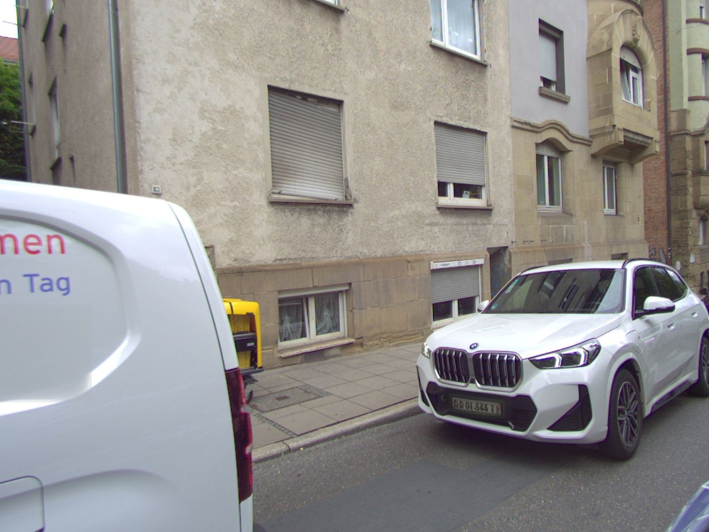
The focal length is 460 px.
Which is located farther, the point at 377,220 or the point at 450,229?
the point at 450,229

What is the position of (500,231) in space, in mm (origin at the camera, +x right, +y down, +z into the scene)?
(3446, -761, 10772)

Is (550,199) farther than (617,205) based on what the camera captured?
No

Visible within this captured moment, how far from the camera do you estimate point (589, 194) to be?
13.9 metres

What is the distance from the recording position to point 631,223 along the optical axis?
51.9ft

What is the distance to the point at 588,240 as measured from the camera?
44.9ft

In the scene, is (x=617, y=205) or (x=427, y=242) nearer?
(x=427, y=242)

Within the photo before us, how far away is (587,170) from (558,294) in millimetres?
9209

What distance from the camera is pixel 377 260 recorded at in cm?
815

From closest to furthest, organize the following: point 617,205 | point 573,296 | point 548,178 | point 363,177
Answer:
1. point 573,296
2. point 363,177
3. point 548,178
4. point 617,205

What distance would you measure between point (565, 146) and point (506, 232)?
4187 mm

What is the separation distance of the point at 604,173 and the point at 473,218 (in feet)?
23.6

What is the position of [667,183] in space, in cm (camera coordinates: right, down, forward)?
(1401, -354, 2062)

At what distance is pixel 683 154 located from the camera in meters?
20.0

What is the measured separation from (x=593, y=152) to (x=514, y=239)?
5.23 metres

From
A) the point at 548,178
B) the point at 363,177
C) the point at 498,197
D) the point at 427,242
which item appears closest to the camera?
the point at 363,177

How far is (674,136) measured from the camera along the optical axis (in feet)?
66.4

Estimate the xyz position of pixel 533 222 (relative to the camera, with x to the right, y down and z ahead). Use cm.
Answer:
(462, -106, 1178)

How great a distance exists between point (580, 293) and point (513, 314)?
251 cm

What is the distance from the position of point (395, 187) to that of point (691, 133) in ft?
60.0

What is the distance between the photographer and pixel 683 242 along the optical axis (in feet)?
66.3

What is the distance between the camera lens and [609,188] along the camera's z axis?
1541 cm

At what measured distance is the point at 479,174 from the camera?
10.4 m
